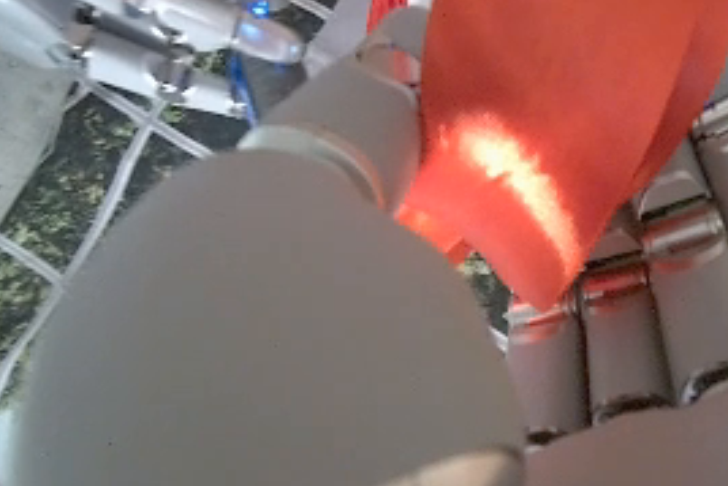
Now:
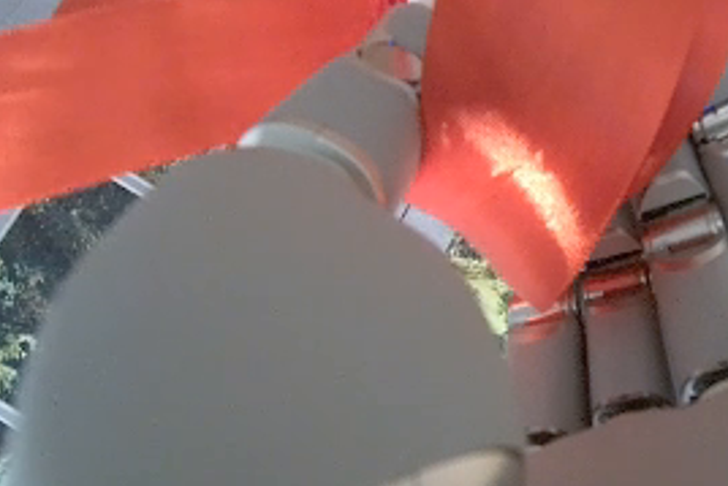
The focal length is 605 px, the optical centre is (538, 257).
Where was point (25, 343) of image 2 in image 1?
hidden
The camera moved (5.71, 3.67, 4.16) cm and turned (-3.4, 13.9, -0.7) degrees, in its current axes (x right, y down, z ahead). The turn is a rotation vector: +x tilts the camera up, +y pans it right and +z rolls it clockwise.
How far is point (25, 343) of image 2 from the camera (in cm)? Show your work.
In image 1: hidden, so can't triangulate
Estimated depth ≈ 50.1 cm
